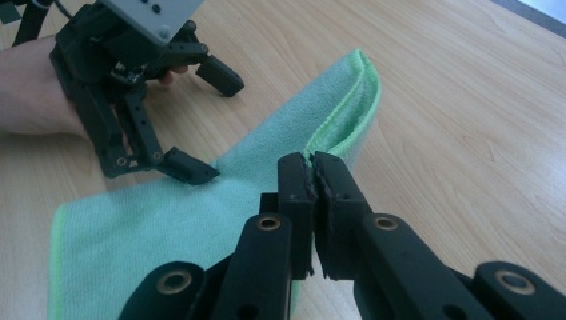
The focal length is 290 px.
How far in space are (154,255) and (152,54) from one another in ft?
0.436

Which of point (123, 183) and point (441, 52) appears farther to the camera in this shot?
point (441, 52)

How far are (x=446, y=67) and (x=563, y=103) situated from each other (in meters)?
0.110

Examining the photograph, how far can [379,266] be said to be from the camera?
0.200 ft

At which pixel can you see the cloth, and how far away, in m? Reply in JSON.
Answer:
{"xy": [202, 200], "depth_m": 0.222}

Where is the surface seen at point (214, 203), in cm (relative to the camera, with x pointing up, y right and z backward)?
(-3.2, -5.1, -22.1)

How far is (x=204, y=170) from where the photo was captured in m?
0.212

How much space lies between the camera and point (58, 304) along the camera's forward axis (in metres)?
0.180

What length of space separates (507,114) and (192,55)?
0.953ft

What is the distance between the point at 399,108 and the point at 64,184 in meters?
0.297

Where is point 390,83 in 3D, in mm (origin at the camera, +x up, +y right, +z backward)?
(78, 110, -292)

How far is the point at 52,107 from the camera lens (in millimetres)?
187

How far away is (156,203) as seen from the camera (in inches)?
8.62

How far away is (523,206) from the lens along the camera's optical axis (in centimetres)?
22.1

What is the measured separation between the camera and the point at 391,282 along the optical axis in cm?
5.6

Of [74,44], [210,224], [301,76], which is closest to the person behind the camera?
[74,44]

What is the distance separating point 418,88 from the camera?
288 mm

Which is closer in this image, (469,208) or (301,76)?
(469,208)
